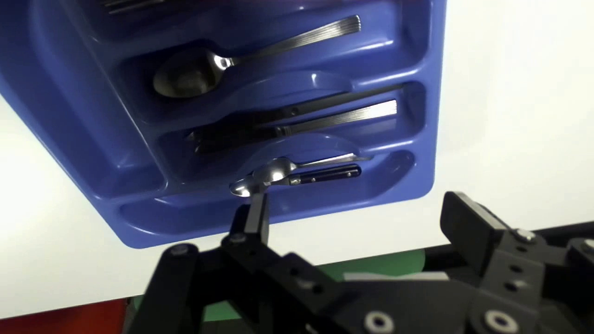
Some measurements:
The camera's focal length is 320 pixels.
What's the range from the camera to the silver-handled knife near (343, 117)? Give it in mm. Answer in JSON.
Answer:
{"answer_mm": 316}
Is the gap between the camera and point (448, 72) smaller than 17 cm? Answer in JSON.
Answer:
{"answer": false}
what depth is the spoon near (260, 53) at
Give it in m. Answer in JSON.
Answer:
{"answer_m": 0.278}
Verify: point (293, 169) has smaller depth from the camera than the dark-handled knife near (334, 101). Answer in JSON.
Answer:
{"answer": false}
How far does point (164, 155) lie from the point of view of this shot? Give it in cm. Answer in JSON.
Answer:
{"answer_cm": 30.1}
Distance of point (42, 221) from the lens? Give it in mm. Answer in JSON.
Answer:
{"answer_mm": 402}
